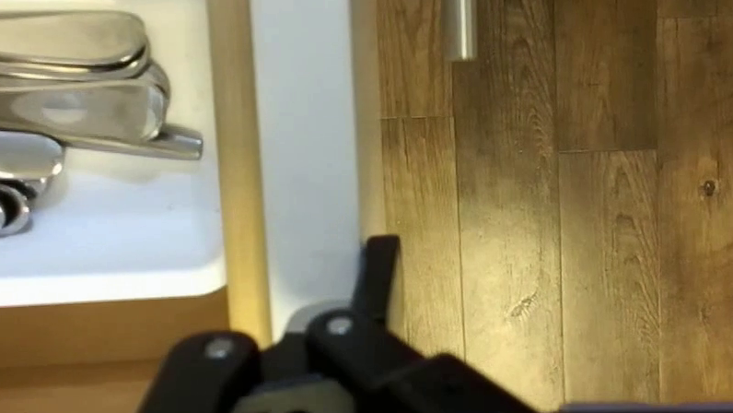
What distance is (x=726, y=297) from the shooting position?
3.168ft

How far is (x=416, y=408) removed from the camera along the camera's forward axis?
0.088 metres

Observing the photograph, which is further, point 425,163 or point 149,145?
point 425,163

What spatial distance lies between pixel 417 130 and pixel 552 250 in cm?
26.5

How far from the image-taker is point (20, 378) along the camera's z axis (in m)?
0.242

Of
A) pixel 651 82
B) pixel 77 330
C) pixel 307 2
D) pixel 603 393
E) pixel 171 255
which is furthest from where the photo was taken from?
pixel 603 393

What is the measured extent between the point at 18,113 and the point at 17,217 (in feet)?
0.107

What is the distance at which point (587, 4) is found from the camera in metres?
0.926

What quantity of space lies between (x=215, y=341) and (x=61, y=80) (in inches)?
5.80

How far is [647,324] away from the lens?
0.979m

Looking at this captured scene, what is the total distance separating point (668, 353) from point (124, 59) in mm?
968

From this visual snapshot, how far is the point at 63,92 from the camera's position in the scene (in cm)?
22.7

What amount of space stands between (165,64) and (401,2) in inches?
29.96

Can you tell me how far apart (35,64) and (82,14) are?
0.022 metres

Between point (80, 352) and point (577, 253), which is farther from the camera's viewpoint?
point (577, 253)

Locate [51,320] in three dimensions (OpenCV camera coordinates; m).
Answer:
(-0.106, 0.039, 0.248)

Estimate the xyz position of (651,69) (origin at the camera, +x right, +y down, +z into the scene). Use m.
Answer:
(0.412, -0.199, 0.931)

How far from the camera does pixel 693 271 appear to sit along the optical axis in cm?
96.4

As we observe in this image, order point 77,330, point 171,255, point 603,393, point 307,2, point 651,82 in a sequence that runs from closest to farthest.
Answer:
point 307,2, point 171,255, point 77,330, point 651,82, point 603,393

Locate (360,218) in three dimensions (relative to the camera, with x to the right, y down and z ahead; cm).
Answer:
(-0.1, 0.2, 14.6)

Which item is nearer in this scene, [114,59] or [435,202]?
[114,59]

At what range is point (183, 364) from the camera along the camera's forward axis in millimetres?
108

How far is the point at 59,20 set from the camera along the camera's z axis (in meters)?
0.221
